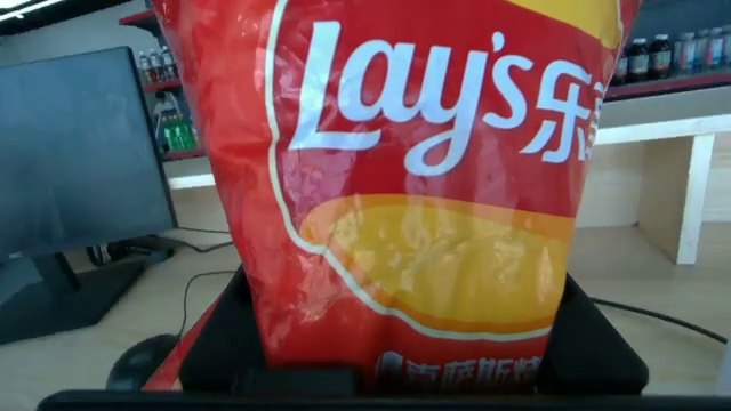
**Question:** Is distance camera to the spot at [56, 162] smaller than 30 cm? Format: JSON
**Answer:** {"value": false}

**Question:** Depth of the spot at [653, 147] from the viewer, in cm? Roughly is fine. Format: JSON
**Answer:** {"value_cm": 44}

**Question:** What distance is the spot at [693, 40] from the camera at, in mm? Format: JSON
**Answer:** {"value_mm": 1371}

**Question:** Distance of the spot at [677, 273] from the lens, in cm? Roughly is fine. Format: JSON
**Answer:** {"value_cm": 41}

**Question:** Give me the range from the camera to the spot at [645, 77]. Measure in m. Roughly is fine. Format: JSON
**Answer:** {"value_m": 1.46}

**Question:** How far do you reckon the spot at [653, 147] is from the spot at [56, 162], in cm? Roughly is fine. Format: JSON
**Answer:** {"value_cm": 78}

